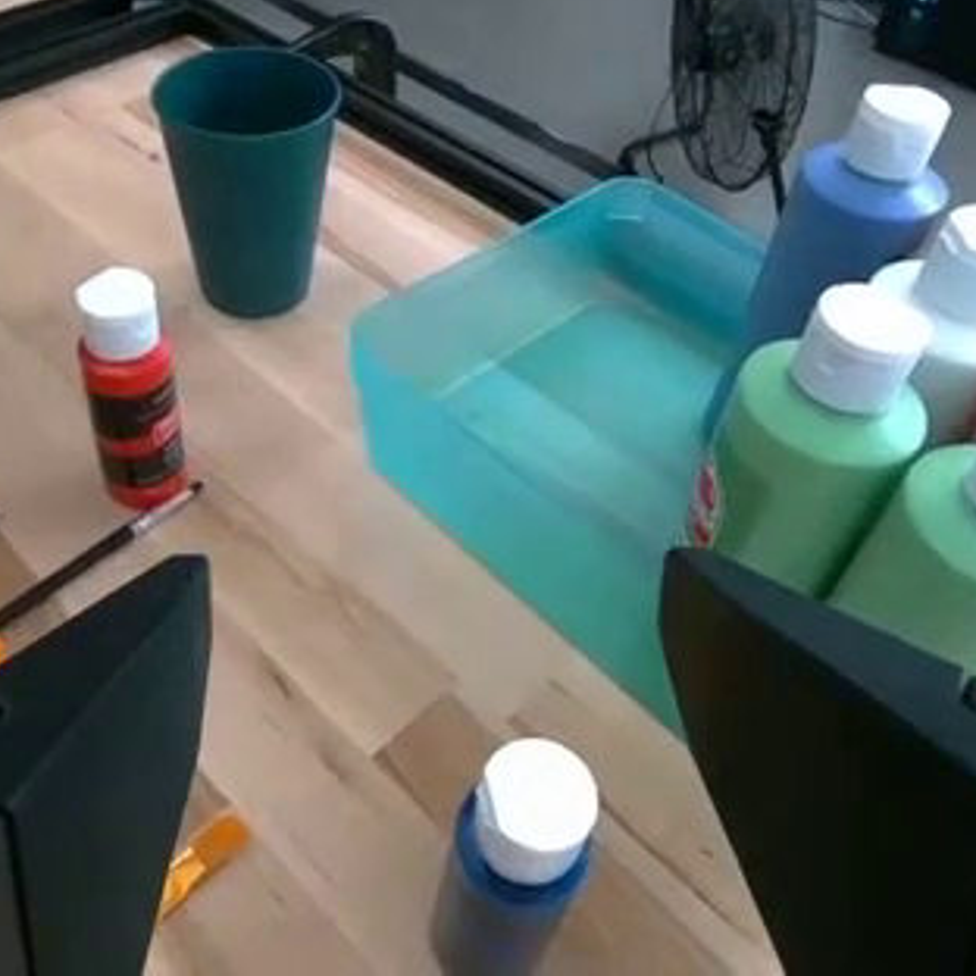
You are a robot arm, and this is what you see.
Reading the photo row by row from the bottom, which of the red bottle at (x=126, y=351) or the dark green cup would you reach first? The red bottle.
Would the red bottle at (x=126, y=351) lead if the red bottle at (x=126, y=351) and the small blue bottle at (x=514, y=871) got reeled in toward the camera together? No.
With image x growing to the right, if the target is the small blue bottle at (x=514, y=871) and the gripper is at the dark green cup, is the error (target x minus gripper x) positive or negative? Positive.
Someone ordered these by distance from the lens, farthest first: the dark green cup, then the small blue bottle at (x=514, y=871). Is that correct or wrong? Correct.
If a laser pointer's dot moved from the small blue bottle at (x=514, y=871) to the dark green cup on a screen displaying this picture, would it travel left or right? Left.
